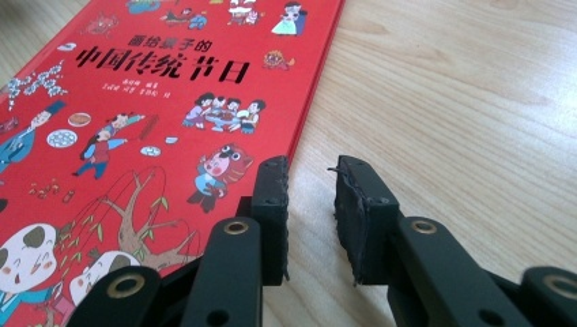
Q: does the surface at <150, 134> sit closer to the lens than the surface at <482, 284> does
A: No
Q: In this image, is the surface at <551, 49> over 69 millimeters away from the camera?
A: Yes
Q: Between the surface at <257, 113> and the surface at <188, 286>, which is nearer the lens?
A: The surface at <188, 286>
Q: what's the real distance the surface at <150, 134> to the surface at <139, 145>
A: 7 millimeters
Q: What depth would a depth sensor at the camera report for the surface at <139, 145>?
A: 133 millimeters
